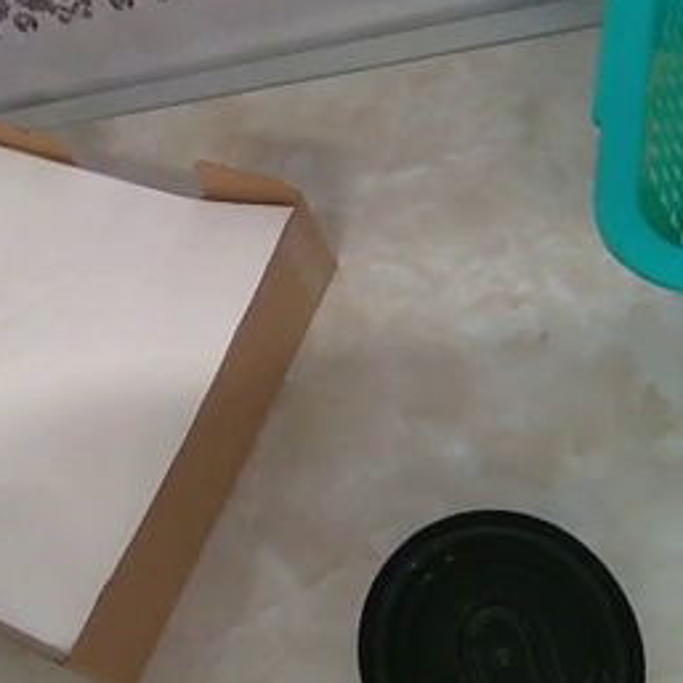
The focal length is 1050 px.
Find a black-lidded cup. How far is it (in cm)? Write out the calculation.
Pixel: (498, 657)
Opposite edges: (360, 661), (644, 661)
Span in pixels = 644 - 360 = 284 px
True span: about 8.9 cm
Distance from the camera = focal length * true span / span in pixels = 1050 * 8.9 / 284 = 32.9 cm
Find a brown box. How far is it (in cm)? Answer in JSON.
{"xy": [17, 386], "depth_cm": 45.6}
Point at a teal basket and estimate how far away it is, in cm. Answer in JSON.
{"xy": [625, 65], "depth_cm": 35.6}
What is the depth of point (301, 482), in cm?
43.0
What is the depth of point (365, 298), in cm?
46.7
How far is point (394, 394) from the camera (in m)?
0.436
